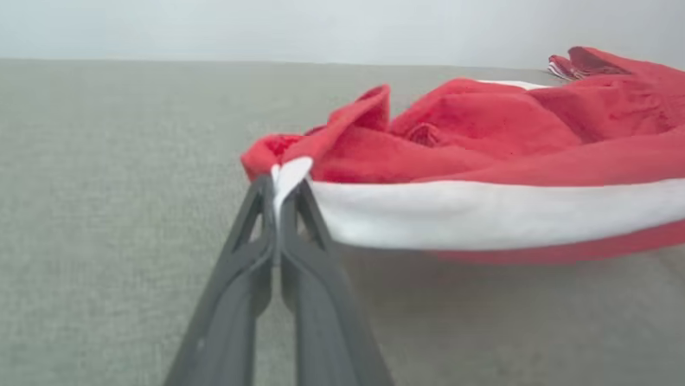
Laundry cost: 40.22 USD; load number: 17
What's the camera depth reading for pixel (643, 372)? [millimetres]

225 mm

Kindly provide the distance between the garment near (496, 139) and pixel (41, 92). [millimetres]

324 mm

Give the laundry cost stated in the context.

The laundry cost is 40.22 USD.

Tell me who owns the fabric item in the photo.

I can't tell who owns it from the photo.

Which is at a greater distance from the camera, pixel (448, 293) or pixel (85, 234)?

pixel (448, 293)

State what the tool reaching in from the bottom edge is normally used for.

It is normally used for grasping and moving objects.

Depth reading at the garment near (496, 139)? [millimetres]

277 mm

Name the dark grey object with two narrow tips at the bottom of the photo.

It is a gripper with two jaws.

